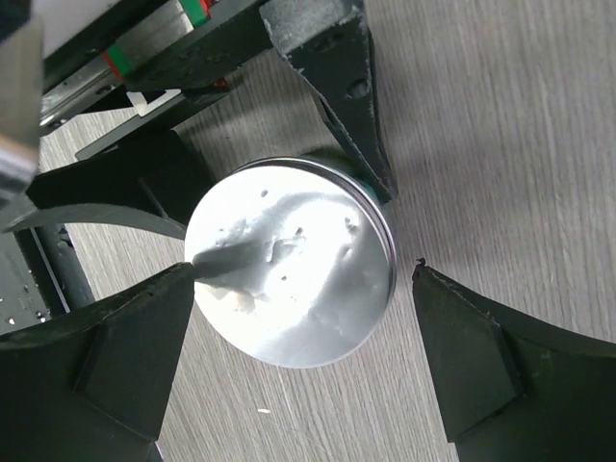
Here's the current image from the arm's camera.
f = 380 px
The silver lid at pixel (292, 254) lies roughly 1.4 centimetres from the fingertips.
